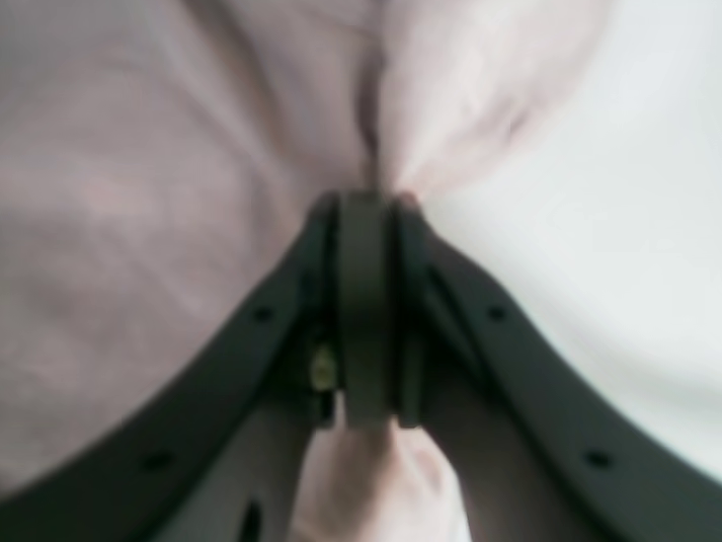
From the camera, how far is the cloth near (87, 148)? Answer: It's 17 centimetres away.
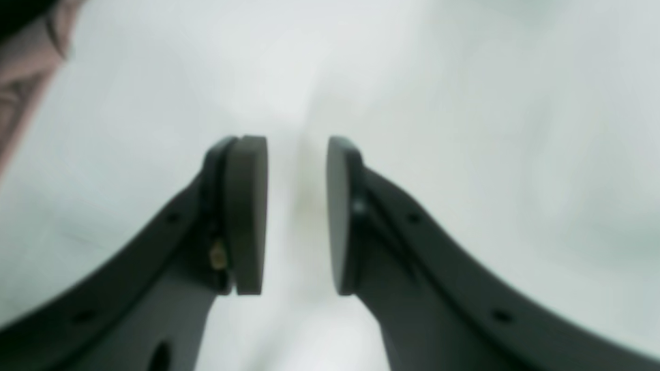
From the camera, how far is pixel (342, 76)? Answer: It's 18 centimetres away.
